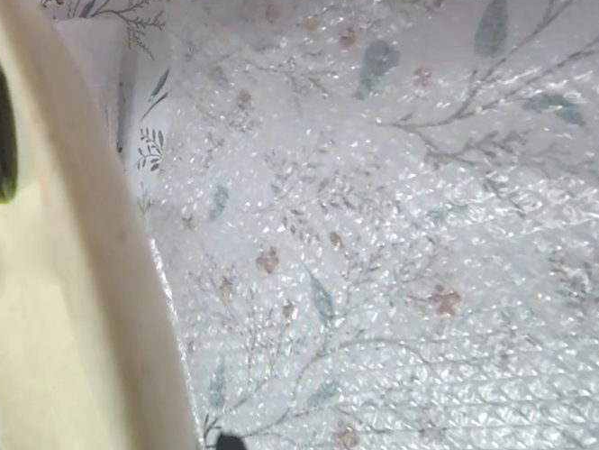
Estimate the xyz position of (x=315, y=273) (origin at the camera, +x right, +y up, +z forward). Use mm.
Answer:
(6, -23, 355)

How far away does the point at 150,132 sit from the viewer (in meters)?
0.43

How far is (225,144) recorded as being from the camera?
1.278 ft

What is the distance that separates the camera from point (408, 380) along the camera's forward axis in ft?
1.07

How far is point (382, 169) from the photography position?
1.085ft

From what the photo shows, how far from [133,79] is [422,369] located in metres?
0.28

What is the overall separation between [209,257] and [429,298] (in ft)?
0.47

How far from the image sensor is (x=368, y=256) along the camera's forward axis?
338 mm

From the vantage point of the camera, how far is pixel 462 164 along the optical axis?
309mm

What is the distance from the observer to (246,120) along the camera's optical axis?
1.247ft

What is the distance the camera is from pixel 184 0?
0.41m

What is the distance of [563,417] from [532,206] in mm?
82

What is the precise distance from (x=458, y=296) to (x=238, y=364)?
14.3cm

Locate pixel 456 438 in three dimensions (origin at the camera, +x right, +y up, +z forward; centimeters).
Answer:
(6.8, -8.9, 31.6)

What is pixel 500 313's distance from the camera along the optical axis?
0.30 m

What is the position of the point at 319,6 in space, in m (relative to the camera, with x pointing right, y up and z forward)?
(0.010, 0.120, 0.350)

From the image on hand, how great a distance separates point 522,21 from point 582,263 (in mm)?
103

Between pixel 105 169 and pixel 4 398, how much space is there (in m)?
0.11
